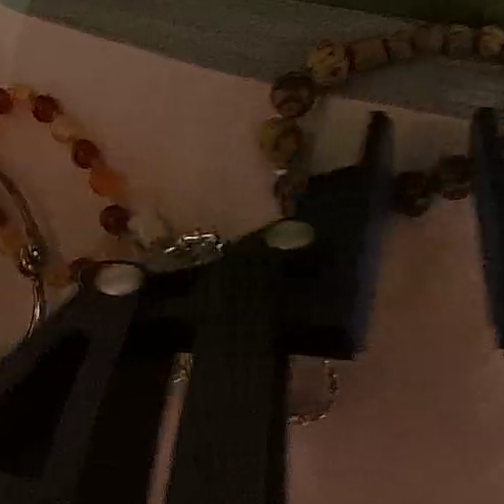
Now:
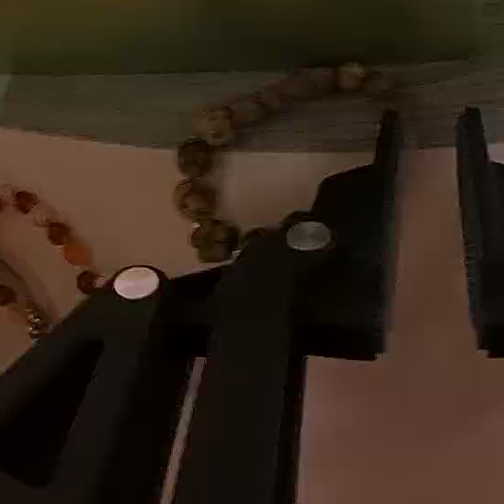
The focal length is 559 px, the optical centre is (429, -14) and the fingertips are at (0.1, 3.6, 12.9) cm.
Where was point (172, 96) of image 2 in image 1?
[271, 21]
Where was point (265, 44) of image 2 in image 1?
out of view
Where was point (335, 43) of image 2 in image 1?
[472, 1]
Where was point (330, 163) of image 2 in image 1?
[454, 127]
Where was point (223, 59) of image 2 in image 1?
out of view
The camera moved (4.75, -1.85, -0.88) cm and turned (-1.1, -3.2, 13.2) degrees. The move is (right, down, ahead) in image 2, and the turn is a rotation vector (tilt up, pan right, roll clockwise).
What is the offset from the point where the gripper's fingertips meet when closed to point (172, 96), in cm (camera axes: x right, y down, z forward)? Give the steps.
In image 1: (271, 21)
Lens distortion: too large to triangulate
Estimated depth ≈ 15.6 cm
Right of the camera ≈ -7.9 cm
Down from the camera ≈ 3.4 cm
From the fingertips = (right, down, depth) − fingertips = (-7.9, 3.4, 15.6) − (0.1, 3.6, 12.9) = (-8.0, -0.2, 2.7) cm
Between the fingers? no
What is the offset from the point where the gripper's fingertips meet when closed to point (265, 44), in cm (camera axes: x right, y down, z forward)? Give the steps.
In image 1: out of view, so can't triangulate
Estimated depth ≈ 13.8 cm
Right of the camera ≈ -4.2 cm
Down from the camera ≈ 1.5 cm
From the fingertips = (right, down, depth) − fingertips = (-4.2, 1.5, 13.8) − (0.1, 3.6, 12.9) = (-4.3, -2.1, 0.9) cm
Between the fingers? no
